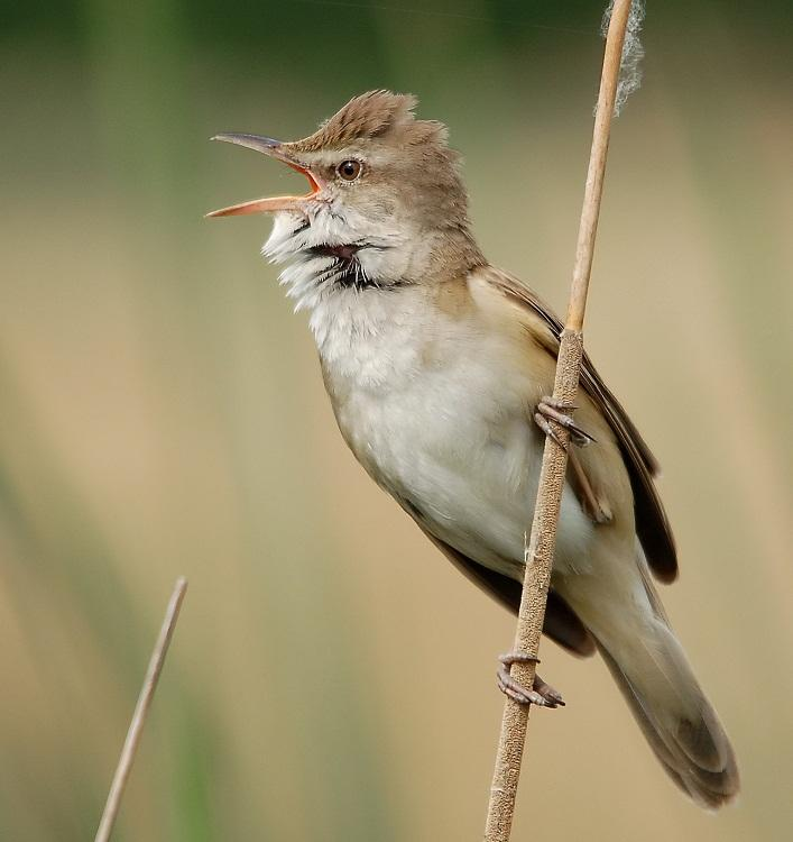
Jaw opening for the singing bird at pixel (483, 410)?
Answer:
5.2cm
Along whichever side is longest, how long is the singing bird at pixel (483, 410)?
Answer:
17.0cm
